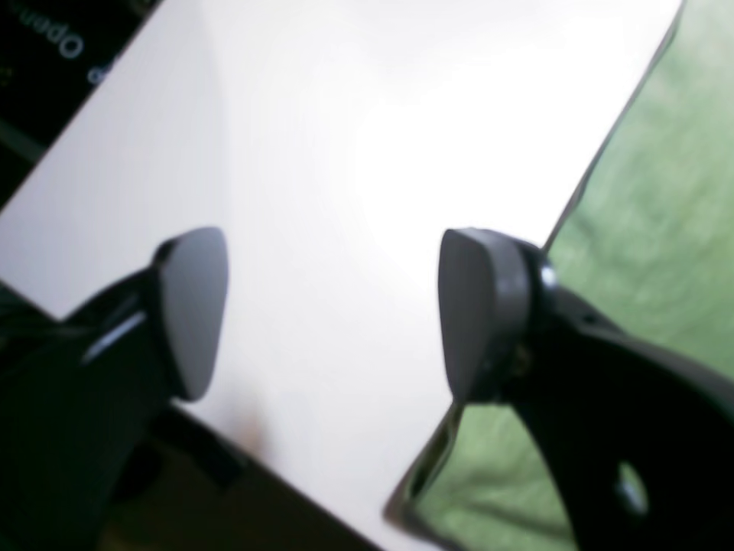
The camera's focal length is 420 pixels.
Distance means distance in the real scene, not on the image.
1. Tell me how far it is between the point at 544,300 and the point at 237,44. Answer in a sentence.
The 3D distance between the point at 544,300 and the point at 237,44 comes to 23.7 cm.
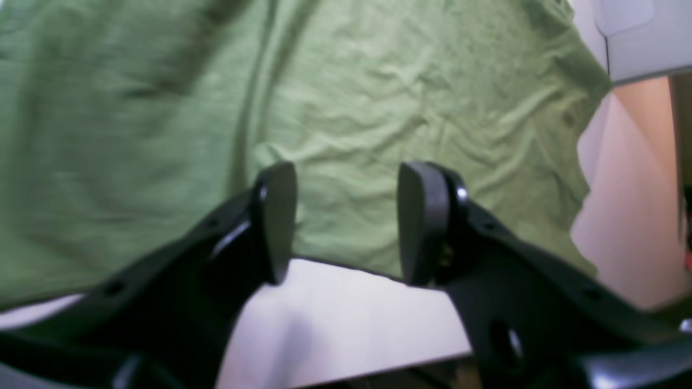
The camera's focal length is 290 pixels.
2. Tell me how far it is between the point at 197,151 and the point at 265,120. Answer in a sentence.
The 3D distance between the point at 197,151 and the point at 265,120 comes to 4.6 cm.
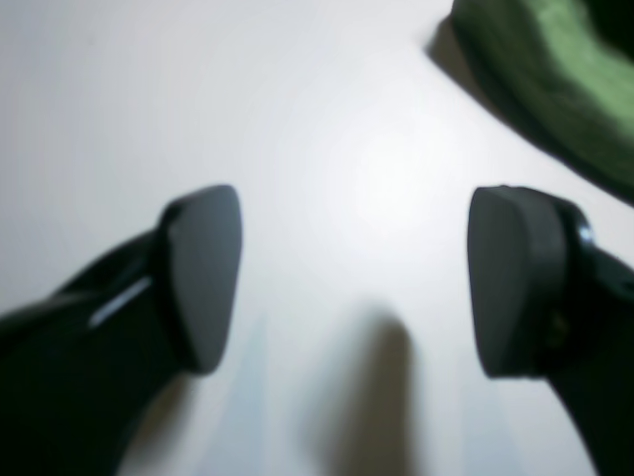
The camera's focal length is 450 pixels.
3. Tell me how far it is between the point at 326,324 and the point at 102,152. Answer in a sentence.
The 3D distance between the point at 326,324 and the point at 102,152 comes to 9.1 cm.
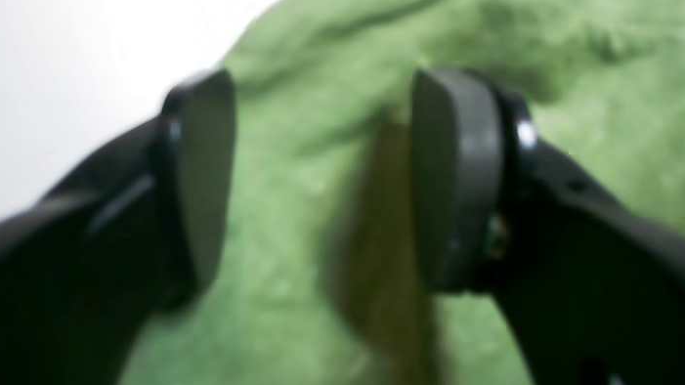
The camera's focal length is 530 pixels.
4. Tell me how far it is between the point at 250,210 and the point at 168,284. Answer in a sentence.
The 3D distance between the point at 250,210 and the point at 168,284 comes to 2.2 cm.
